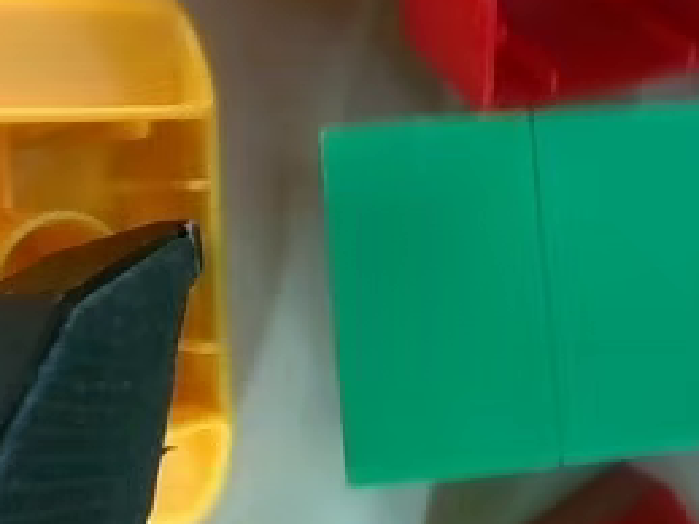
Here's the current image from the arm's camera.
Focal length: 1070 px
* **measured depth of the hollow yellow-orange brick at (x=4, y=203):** 10.3 centimetres.
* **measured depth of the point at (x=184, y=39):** 11.1 centimetres.
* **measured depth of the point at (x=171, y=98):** 10.9 centimetres.
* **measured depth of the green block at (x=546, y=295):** 10.3 centimetres.
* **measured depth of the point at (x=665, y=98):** 12.1 centimetres.
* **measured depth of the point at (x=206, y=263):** 11.1 centimetres.
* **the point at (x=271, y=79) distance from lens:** 12.7 centimetres.
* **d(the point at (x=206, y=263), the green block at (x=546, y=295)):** 3.4 centimetres.
